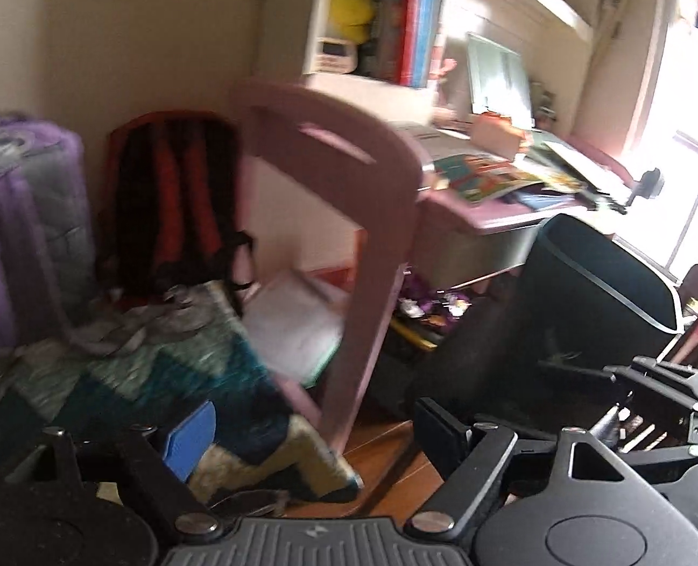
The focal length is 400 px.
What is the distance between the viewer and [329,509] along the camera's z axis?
0.823 m

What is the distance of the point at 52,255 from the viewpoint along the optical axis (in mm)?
485

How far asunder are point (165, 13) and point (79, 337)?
0.584m

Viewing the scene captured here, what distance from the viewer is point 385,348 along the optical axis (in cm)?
101.1

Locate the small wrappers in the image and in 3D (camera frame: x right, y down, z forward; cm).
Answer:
(432,308), at (21.3, 6.4, 99.9)

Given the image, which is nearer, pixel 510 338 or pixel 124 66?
pixel 510 338

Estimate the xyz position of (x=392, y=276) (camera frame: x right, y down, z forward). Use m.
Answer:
(0.054, -0.009, 0.504)

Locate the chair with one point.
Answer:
(387,219)

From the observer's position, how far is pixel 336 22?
60.0 cm

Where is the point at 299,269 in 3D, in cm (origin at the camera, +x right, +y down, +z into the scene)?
(-13.3, -3.8, 107.4)

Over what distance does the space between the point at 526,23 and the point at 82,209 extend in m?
1.394

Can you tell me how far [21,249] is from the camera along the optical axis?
0.403m

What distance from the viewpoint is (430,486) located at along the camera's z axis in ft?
3.056

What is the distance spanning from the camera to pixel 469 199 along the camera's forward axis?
464 mm

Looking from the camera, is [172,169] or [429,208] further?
[172,169]

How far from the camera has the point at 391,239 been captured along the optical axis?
0.488 metres

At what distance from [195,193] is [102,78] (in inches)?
11.40

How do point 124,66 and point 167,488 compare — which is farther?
point 124,66

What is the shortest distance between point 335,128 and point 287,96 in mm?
136
